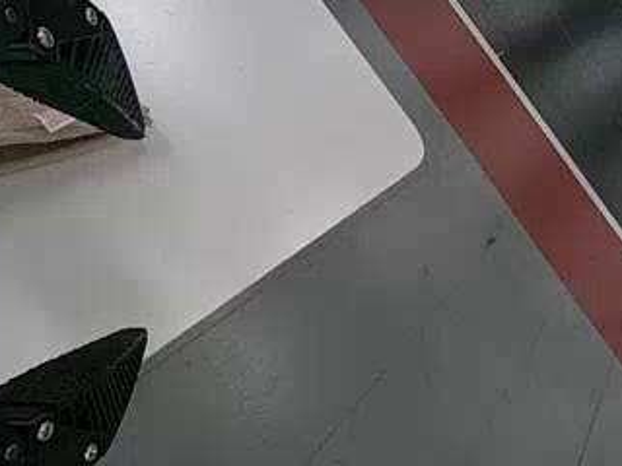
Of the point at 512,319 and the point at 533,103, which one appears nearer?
the point at 512,319

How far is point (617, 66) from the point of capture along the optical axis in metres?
3.891

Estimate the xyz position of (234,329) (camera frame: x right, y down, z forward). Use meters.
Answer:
(-0.203, 0.253, 1.111)

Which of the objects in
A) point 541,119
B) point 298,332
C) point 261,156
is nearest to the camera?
point 261,156

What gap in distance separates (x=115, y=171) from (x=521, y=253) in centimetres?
197.9

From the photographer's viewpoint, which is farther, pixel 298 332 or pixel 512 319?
pixel 512 319

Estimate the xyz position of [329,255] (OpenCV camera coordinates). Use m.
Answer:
(0.058, 0.071, 1.357)

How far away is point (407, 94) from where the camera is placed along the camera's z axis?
1946 millimetres

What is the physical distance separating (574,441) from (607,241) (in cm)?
127.9

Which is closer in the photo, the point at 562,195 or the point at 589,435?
the point at 589,435

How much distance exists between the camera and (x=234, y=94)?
0.347 m

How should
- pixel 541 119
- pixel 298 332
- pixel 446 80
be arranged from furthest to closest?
1. pixel 541 119
2. pixel 446 80
3. pixel 298 332

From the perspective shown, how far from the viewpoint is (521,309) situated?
176.1 cm

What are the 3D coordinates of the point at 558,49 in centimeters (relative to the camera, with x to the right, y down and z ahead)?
(193.4, -143.7, 327.8)

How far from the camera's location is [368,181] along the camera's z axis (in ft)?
1.273

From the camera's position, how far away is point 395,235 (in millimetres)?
1542

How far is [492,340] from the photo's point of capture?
159.5 centimetres

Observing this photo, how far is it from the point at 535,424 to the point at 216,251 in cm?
168.9

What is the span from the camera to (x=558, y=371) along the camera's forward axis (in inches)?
68.13

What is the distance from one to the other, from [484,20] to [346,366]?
256.7 centimetres

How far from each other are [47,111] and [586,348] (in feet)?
7.334

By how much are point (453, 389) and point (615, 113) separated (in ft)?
10.312

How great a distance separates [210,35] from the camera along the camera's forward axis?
358 millimetres
